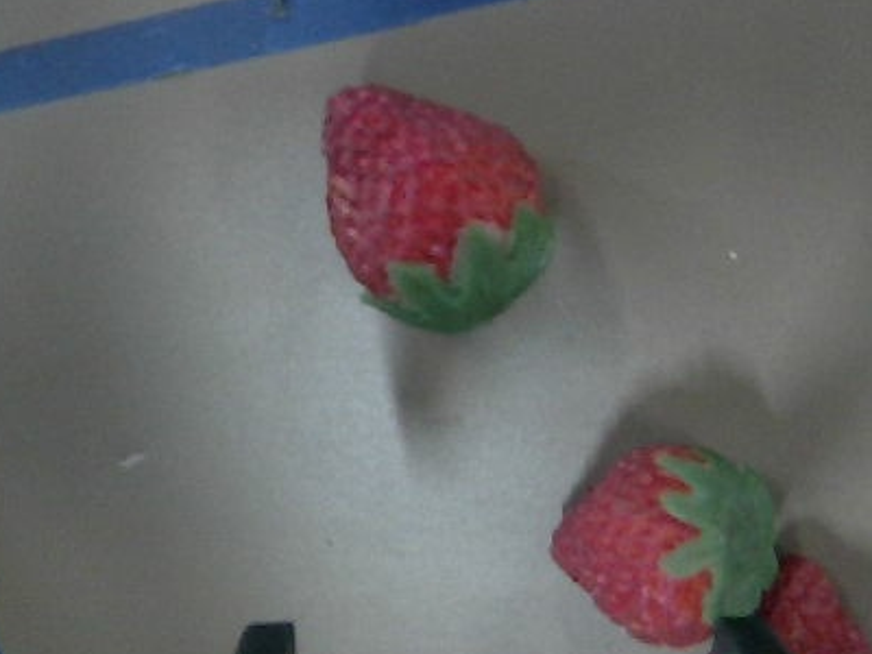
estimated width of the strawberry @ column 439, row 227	0.031 m.
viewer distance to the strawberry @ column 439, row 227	0.145 m.
